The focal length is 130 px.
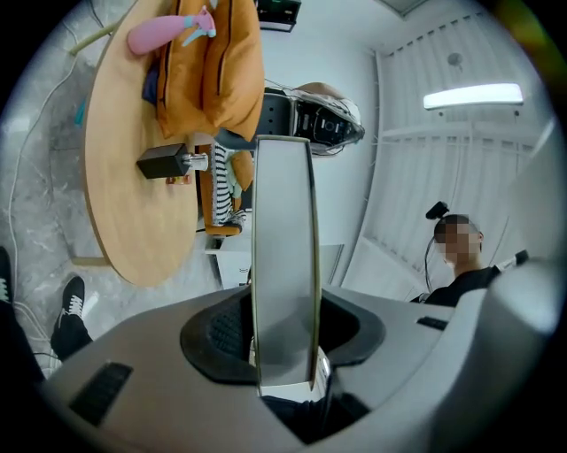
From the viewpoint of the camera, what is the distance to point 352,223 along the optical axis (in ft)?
8.11

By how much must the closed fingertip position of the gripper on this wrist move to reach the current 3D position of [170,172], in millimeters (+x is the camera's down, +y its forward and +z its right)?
(-180, 152, -284)

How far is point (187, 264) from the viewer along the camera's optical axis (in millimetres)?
1212

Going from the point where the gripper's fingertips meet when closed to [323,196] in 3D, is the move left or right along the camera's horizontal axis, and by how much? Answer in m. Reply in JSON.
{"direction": "right", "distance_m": 0.689}

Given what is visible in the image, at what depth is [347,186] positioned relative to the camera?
85.25 inches

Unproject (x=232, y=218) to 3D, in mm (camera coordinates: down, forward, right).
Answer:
(-50, 1528, -588)

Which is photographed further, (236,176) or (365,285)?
(365,285)

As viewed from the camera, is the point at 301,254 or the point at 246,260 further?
the point at 246,260

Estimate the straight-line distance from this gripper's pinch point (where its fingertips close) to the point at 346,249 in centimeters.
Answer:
300.4

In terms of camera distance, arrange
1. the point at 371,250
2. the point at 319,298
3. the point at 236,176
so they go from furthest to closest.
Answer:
the point at 371,250
the point at 236,176
the point at 319,298

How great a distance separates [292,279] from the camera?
0.239 feet

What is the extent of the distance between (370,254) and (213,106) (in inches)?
116.75

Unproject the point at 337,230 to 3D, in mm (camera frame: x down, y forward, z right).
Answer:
(141, 2480, 1059)

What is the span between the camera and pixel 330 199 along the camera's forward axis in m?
2.21

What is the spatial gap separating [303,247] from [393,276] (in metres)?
2.64

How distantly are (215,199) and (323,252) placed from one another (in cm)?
234.4

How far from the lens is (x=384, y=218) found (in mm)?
2047

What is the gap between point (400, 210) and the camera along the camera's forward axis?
1.73 m

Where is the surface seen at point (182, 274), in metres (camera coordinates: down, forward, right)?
(0.508, 1.089, -0.983)

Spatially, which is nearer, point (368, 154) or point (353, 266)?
point (368, 154)

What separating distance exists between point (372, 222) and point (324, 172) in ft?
4.45

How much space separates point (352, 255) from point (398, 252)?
1.12m

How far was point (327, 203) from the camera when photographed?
2.23 meters

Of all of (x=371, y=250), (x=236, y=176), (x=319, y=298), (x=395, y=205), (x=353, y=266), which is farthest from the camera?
(x=353, y=266)

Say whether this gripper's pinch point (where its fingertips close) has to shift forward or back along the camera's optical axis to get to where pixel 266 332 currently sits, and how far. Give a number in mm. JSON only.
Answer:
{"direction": "back", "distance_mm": 46}

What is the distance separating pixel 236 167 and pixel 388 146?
8.241 feet

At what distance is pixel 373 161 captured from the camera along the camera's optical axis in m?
2.04
